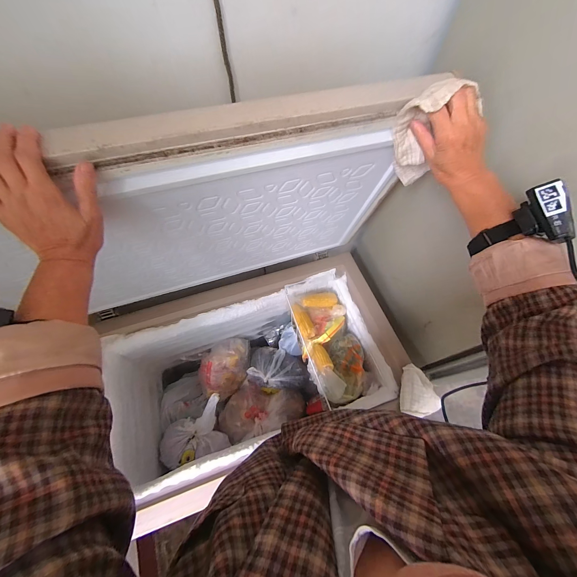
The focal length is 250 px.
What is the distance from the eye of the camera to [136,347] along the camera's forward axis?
2.472ft

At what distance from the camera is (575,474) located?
17.5cm

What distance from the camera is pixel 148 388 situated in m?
0.916

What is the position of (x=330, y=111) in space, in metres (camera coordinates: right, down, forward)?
(0.054, -0.232, 0.327)

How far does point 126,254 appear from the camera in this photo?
1.535 ft

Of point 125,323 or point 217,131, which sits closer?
point 217,131

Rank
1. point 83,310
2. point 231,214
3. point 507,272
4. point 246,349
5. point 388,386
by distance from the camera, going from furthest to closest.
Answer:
1. point 246,349
2. point 388,386
3. point 231,214
4. point 507,272
5. point 83,310

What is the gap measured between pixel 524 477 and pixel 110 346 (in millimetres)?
840

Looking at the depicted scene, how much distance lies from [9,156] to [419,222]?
28.93 inches

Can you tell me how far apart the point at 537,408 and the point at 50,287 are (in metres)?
0.487

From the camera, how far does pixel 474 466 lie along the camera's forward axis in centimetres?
18.2

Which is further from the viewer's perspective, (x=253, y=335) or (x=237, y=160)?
(x=253, y=335)

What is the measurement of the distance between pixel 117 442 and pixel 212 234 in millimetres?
599

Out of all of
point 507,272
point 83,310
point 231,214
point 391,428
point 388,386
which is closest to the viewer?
point 391,428

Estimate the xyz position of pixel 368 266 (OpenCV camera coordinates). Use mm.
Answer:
(306, -83, 948)

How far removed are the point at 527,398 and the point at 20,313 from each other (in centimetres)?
48.6

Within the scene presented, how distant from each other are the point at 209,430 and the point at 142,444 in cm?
19.5

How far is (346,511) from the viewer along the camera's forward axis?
218 millimetres

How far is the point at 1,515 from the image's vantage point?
148mm

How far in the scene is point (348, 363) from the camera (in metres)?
0.729

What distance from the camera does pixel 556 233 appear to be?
0.281 m

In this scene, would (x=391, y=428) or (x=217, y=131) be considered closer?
(x=391, y=428)

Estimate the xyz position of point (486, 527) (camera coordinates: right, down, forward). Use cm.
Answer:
(13.2, 15.9, 16.5)
